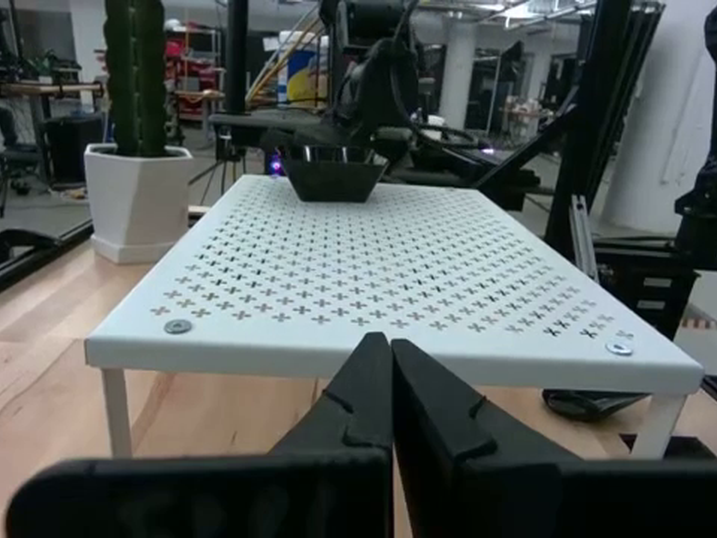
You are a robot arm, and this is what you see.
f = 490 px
what is distance between the spot at pixel column 9, row 265 and the spot at pixel column 17, row 163
Report lengths in m.
3.26 metres

Looking at this photo, would you say the board seen at column 390, row 256 is nearer to the camera than the spot at pixel column 188, row 378? Yes or no?
Yes

Tell me if the spot at pixel column 73, row 54 is nearer to the camera than 2 metres. Yes or no?
No

In this picture, how far from the camera is the spot at pixel column 711, row 295? Report lengths in m.
2.24 metres

Work out which of the spot at pixel column 9, row 265 and the spot at pixel column 157, row 447 is closer to the camera.
The spot at pixel column 157, row 447

